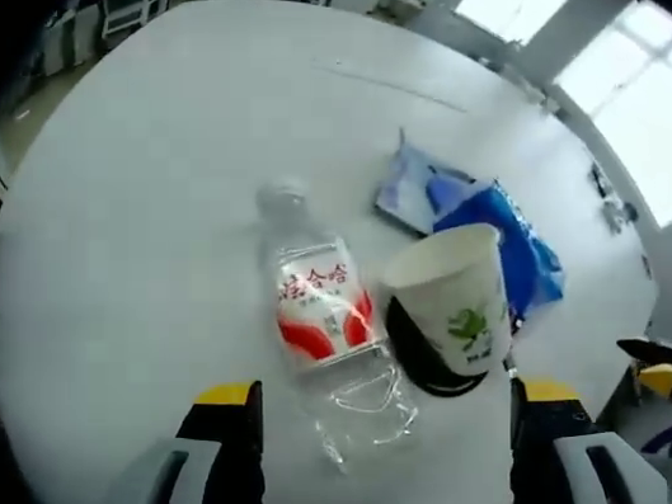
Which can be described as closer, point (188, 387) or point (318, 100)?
point (188, 387)

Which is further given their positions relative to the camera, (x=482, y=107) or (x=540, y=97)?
(x=540, y=97)

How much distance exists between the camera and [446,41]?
4.903ft

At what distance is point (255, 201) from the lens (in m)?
0.203

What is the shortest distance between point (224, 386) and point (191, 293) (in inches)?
3.20

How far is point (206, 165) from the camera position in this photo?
206 millimetres

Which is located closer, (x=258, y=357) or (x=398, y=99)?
(x=258, y=357)

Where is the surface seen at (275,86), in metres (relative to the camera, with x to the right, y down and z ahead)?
(-0.083, -0.204, 0.286)

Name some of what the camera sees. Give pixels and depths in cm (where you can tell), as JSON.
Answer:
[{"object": "paper cup", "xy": [454, 305], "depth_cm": 12.6}, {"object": "counter", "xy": [136, 170]}, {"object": "clear bottle", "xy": [316, 324]}]

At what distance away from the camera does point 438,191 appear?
25.1 cm

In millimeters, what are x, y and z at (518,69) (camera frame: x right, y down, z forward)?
(1537, -1715, 1592)

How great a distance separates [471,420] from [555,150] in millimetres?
846

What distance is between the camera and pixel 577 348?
0.746 ft

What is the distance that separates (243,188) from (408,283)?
0.149 metres

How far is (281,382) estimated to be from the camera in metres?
0.147

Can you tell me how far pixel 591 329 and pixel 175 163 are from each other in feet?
1.829

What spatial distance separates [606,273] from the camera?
35.8cm

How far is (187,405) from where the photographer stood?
0.124 m
